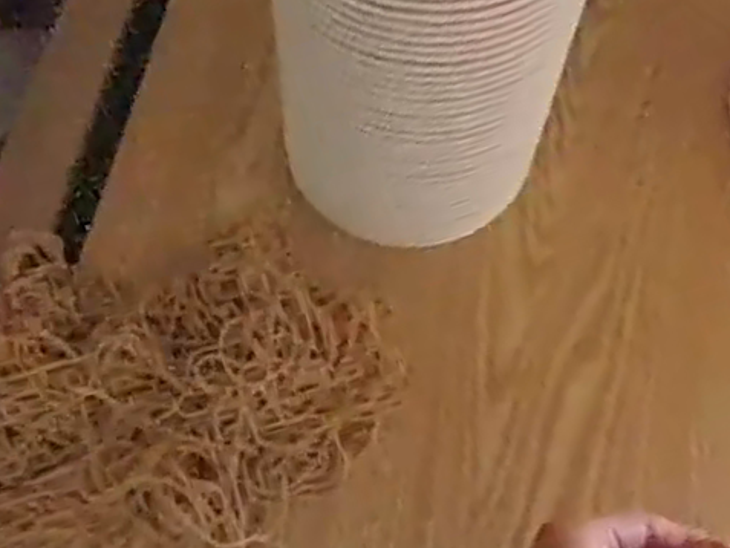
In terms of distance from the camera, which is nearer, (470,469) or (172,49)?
(470,469)

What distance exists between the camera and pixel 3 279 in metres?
0.613

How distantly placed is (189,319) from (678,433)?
0.973 ft

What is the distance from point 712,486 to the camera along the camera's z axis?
0.604 meters

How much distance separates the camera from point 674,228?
0.669 m

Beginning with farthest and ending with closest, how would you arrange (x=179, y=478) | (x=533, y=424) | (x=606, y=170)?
(x=606, y=170) > (x=533, y=424) > (x=179, y=478)

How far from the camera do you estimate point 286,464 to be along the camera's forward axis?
1.906 feet

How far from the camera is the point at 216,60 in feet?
2.339

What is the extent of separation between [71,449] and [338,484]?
154 millimetres

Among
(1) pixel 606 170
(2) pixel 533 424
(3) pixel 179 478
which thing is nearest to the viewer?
(3) pixel 179 478

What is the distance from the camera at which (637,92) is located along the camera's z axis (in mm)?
725

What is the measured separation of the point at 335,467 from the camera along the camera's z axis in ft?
1.934

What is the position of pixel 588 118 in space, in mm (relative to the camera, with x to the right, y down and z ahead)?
(147, -104, 692)

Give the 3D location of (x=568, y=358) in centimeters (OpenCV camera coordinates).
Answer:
(12.3, 5.1, 63.7)

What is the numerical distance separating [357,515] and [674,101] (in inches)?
14.37

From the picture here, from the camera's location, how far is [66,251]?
2.103 ft

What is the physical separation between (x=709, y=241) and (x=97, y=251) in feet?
1.278

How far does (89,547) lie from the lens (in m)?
0.567

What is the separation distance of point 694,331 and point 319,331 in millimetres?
230

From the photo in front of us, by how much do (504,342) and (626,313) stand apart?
7.9cm

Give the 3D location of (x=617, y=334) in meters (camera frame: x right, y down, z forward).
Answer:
(0.153, 0.037, 0.642)

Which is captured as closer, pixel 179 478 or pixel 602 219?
pixel 179 478
